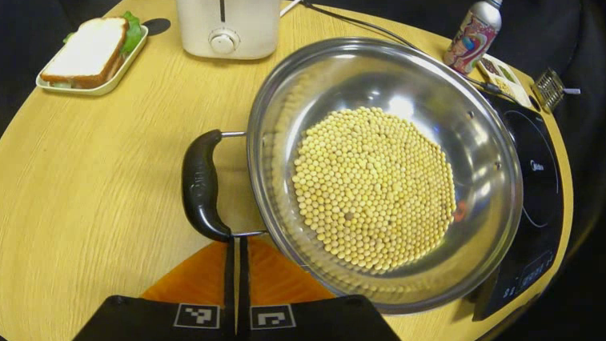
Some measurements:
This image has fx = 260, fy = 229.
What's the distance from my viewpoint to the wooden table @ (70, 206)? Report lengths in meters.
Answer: 0.158
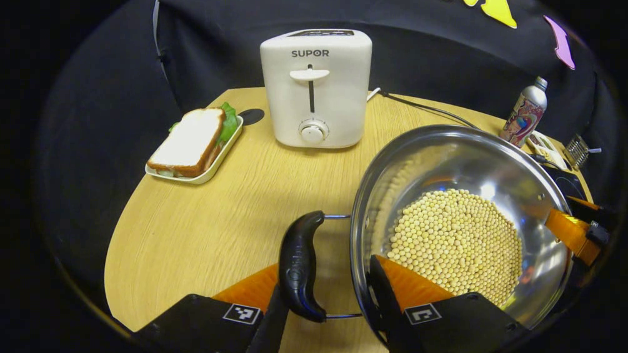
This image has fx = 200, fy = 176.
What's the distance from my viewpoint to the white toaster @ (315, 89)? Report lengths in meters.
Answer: 0.181
